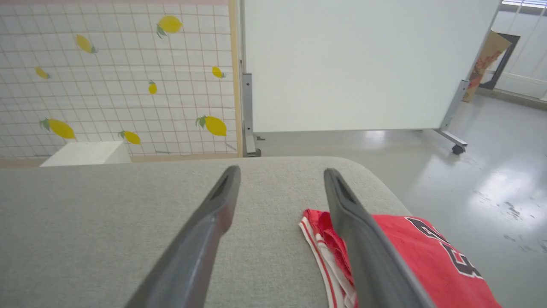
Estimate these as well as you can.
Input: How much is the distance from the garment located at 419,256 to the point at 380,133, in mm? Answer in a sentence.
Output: I'd say 1227 millimeters.
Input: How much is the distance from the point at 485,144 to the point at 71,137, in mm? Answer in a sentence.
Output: I'd say 2138 millimeters.
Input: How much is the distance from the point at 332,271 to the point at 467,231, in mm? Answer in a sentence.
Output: I'd say 798 millimeters.
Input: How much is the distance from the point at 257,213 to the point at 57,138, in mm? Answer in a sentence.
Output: I'd say 1007 millimeters.
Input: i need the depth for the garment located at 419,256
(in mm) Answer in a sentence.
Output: I'd say 218 millimeters.
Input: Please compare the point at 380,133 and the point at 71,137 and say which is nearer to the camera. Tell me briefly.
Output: The point at 71,137, it seems.
